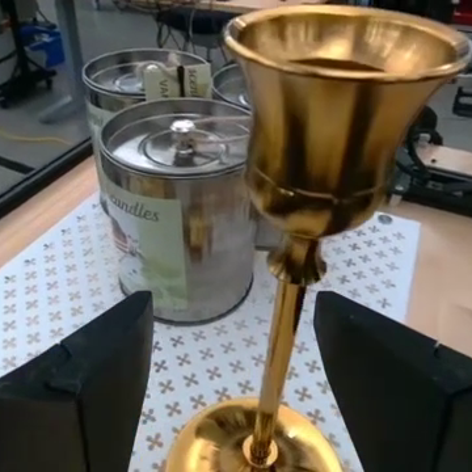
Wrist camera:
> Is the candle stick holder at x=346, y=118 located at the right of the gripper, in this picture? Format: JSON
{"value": true}
